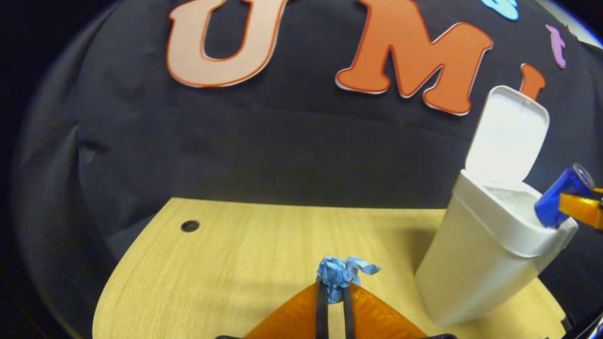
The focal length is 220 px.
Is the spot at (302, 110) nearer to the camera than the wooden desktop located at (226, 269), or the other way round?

wooden desktop located at (226, 269)

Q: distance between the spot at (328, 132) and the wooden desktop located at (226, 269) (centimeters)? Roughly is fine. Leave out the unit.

35

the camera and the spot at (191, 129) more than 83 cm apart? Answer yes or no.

No

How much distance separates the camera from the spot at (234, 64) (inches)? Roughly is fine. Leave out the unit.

13

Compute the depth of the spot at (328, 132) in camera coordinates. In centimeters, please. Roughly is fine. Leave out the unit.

42

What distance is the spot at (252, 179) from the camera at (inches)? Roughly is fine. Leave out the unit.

19

